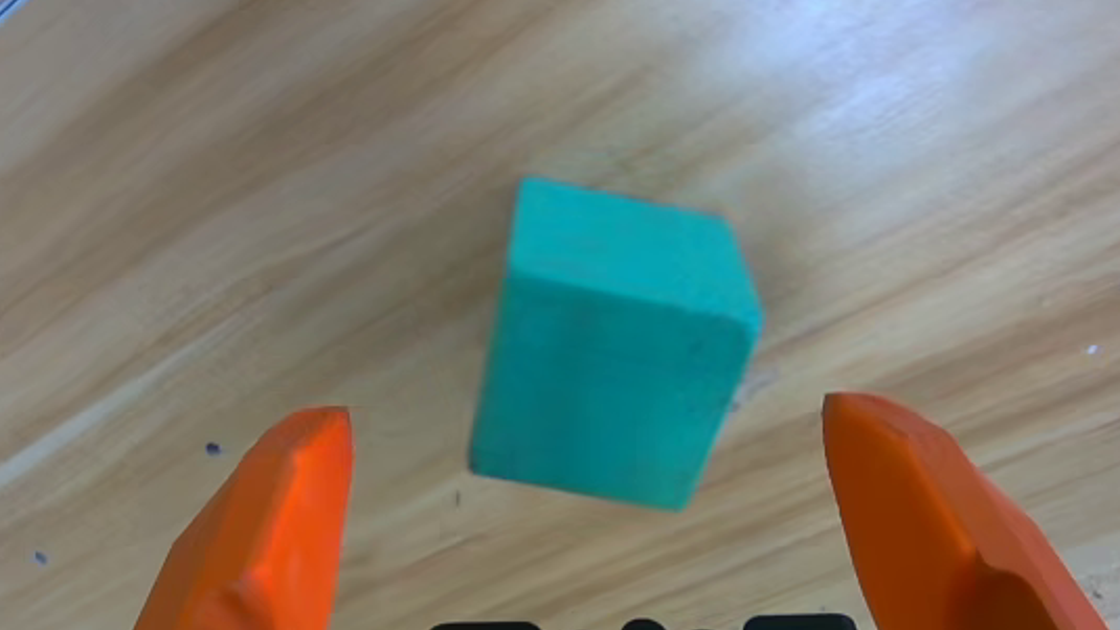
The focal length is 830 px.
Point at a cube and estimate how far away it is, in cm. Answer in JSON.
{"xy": [614, 348], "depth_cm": 12.7}
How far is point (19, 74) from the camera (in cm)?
14.7
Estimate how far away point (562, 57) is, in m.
0.14
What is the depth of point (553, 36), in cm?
14.0
